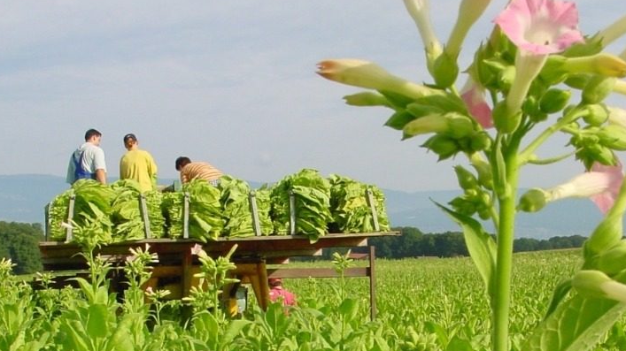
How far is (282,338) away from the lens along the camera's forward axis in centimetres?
454

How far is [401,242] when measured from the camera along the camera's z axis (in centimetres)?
7062

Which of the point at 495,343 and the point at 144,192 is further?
the point at 144,192

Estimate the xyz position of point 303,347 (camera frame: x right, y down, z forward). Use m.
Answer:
(-0.04, 0.73, 3.66)

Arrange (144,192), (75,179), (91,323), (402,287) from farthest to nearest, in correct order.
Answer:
(402,287) > (75,179) > (144,192) > (91,323)

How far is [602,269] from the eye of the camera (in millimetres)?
1323

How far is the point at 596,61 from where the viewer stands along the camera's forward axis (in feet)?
4.26

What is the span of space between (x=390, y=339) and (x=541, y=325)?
4347mm

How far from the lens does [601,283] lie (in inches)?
48.9

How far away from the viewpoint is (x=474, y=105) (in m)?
1.39

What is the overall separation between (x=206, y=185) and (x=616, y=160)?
784 cm

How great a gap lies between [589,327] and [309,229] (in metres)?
7.94

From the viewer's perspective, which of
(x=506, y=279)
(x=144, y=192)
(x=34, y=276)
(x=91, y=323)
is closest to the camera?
(x=506, y=279)

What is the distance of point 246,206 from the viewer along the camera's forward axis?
30.2ft

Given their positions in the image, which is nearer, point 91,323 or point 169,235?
point 91,323

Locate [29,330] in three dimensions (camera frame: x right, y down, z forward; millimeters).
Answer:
(-1747, 955, 5342)

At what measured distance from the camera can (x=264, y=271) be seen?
9318 mm

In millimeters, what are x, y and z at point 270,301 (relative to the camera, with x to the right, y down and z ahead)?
(-443, 1311, 9050)

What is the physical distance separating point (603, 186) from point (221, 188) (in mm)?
8097

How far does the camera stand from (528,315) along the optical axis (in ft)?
28.1

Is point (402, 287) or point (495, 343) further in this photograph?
point (402, 287)

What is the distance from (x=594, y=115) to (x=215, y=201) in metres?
7.82

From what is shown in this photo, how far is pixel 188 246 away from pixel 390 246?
61365mm
